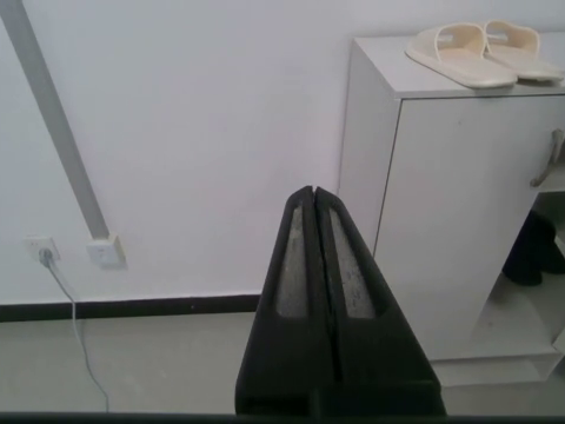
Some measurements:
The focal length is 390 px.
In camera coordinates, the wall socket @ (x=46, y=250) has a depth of 938 mm.
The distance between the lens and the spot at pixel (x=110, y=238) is 916 mm.
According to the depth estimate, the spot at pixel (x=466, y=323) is 785 mm from the camera.
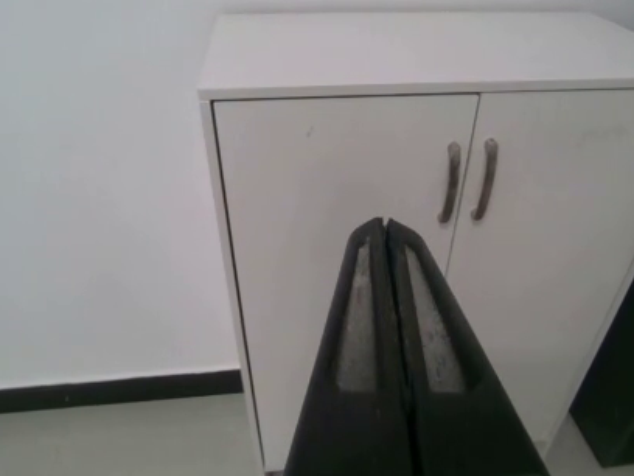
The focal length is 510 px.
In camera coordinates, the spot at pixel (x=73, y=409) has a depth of 1046 mm.
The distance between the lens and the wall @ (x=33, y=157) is 750 mm.
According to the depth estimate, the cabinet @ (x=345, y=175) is 496 mm from the camera.
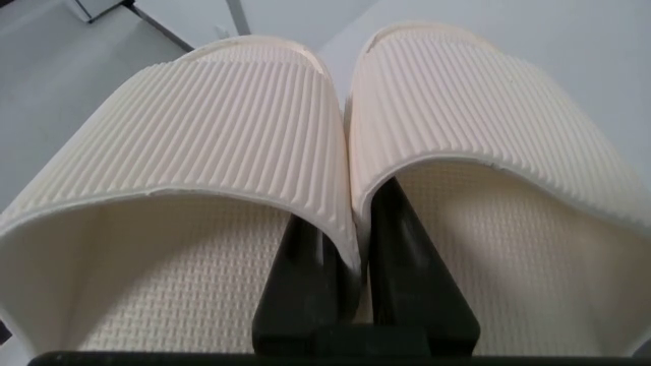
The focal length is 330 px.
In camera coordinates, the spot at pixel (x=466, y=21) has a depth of 378 mm.
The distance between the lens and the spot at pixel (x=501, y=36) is 358 mm.
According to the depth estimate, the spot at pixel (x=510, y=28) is 355 mm from the camera.
